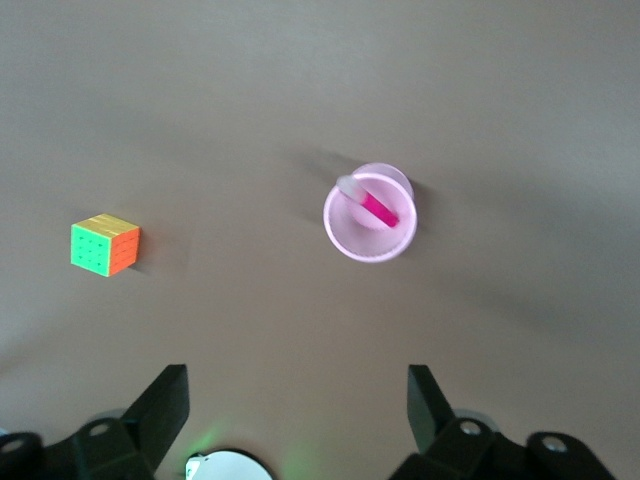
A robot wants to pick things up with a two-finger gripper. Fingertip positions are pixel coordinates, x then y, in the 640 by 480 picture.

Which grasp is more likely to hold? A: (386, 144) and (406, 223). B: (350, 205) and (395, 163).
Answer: B

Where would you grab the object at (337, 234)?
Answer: [[367, 222], [368, 154]]

